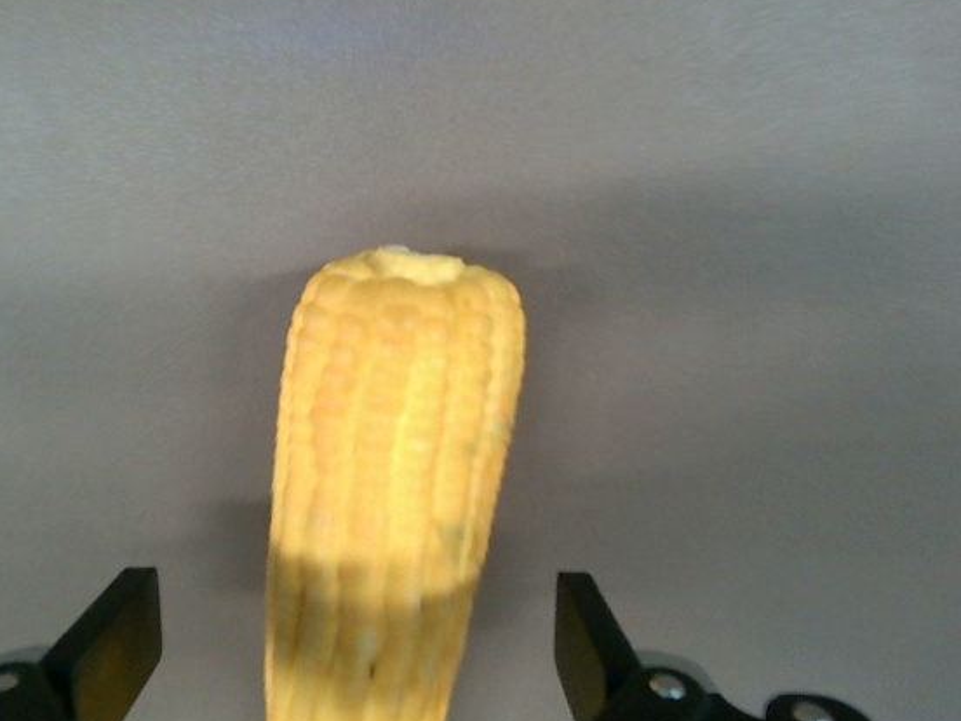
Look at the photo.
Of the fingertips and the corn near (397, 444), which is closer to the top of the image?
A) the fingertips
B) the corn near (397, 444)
B)
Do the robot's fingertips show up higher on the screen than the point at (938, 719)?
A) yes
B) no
A)
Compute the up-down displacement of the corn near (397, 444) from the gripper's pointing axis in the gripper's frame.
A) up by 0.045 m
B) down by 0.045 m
A)
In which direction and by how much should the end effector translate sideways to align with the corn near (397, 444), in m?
Right by 0.009 m.
